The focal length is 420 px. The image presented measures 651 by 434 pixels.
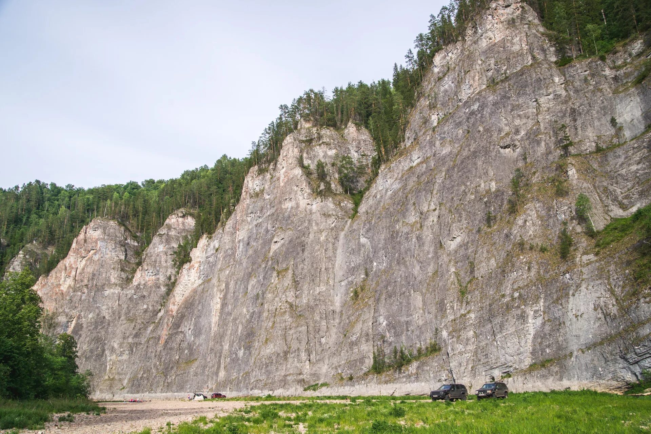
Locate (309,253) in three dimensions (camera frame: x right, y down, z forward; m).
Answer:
(-2.27, 5.08, 59.22)

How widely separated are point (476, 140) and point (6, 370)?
44.9 m

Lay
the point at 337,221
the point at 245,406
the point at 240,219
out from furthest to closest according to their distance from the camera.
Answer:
the point at 240,219
the point at 337,221
the point at 245,406

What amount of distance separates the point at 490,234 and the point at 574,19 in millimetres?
30231

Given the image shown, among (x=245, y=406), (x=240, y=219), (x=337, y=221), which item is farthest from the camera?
(x=240, y=219)

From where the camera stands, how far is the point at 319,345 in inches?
1999

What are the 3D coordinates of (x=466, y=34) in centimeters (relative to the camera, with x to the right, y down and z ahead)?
(1899, -2466, 5675)

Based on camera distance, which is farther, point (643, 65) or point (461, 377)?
point (643, 65)

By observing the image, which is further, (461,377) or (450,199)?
(450,199)

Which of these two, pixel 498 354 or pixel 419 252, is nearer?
pixel 498 354

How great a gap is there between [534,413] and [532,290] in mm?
17181

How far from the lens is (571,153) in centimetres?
3856

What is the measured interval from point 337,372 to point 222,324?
26.0 metres

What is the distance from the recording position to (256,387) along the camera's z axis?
5259 cm

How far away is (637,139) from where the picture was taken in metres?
35.9

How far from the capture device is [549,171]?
125 ft

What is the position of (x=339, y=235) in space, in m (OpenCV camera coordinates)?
(2.03, 2.60, 59.28)

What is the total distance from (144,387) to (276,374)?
3444 cm

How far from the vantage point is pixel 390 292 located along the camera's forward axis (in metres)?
45.9

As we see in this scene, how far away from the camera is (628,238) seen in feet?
94.0

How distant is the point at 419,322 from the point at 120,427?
28.4 meters

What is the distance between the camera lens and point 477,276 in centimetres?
3709

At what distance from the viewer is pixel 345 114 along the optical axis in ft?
258
